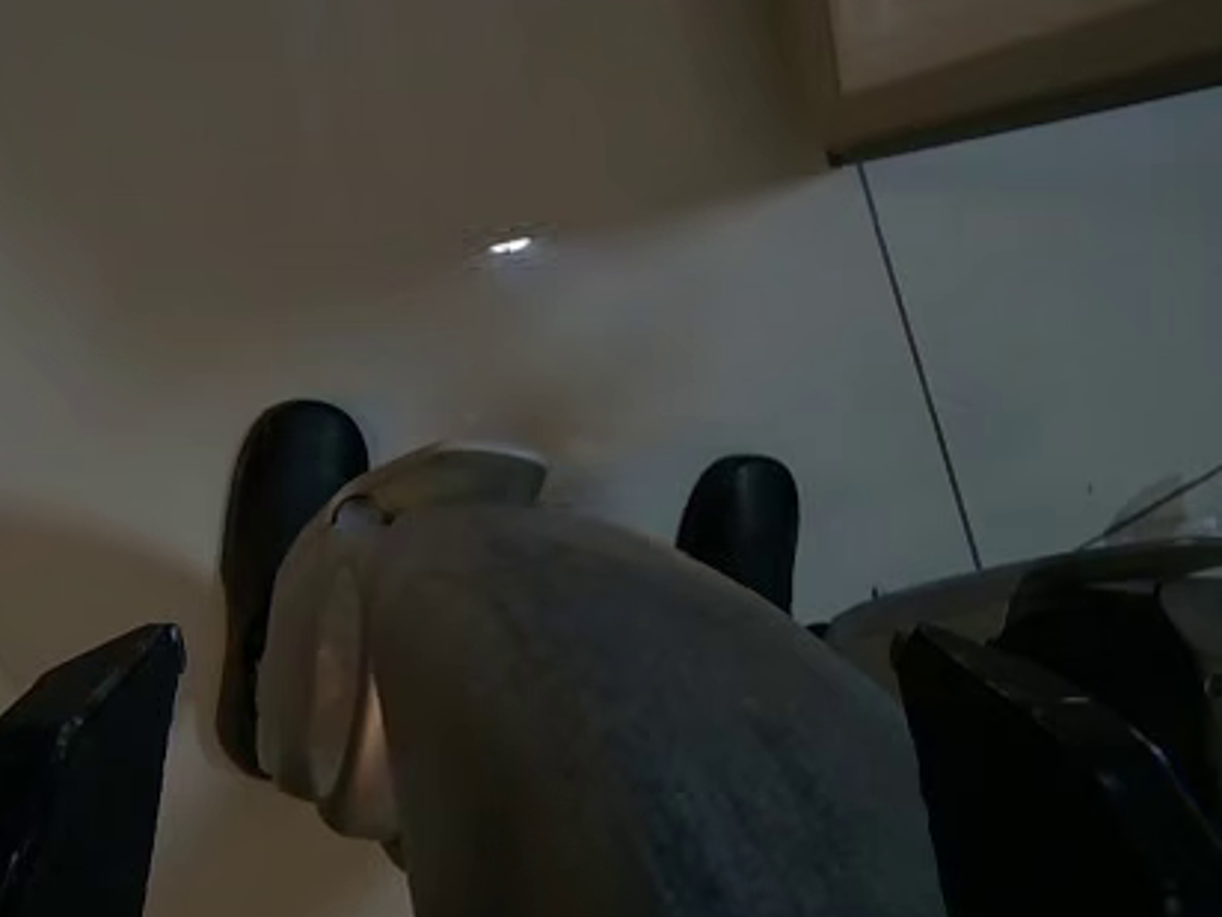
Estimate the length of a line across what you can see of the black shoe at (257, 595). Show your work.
True span ≈ 17.0 cm
Edges: (216, 723), (321, 404)
Apparent span = √((321 − 216)² + (723 − 404)²) = 336 px
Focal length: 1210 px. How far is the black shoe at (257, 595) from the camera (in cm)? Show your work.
Distance from the camera = focal length × true span / apparent span = 1210 × 17.0 / 336 = 61.2 cm
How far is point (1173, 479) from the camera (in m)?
0.74
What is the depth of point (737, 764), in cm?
13.7
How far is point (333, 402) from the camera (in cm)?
60.6
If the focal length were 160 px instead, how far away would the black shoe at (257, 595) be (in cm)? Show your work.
Distance from the camera = focal length × true span / apparent span = 160 × 17.0 / 336 = 8.1 cm
